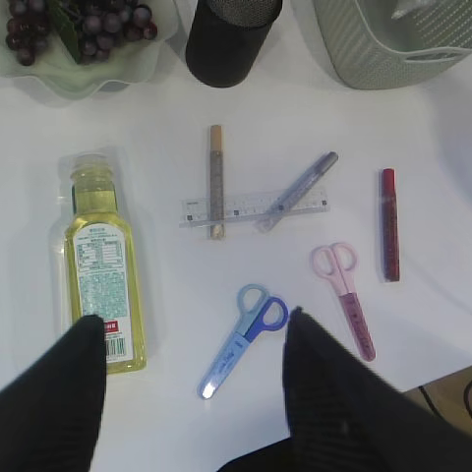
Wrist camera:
Operator: Suppose someone rolled the bottle seen at (101, 265) directly at the blue scissors seen at (246, 330). Would it head toward the right or left of the photo?
Robot: Right
Operator: If a sheet were pulled sideways across the picture so it covered the bottle seen at (101, 265) before the blue scissors seen at (246, 330), which side would it come from, right or left?
Robot: Left
